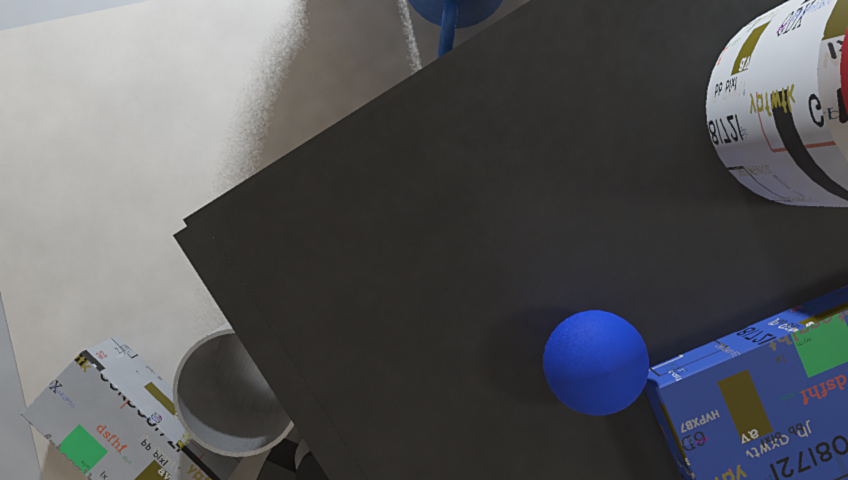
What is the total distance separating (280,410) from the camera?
0.647 metres

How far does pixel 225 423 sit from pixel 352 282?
0.288 metres

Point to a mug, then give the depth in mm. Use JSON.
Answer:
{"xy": [450, 8], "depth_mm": 551}

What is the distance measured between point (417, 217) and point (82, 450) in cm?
36.6

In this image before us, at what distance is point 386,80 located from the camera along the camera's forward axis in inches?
25.07

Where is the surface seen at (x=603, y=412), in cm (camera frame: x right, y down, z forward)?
(7.2, 6.9, 32.7)

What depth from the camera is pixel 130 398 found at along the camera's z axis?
58.2 cm

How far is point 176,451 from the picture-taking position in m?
0.582

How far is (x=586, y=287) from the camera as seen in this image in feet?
1.175

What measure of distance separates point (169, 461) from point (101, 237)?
0.609ft

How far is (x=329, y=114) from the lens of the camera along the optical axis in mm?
638

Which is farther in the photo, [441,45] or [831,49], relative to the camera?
[441,45]

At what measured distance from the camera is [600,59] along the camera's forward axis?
13.88 inches

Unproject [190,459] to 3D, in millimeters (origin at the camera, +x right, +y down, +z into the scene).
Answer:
(-166, 156, 583)

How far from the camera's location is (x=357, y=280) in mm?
358

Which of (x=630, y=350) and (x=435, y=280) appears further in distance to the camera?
(x=435, y=280)

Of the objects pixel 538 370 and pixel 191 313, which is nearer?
pixel 538 370

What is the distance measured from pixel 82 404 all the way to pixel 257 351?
0.940 ft
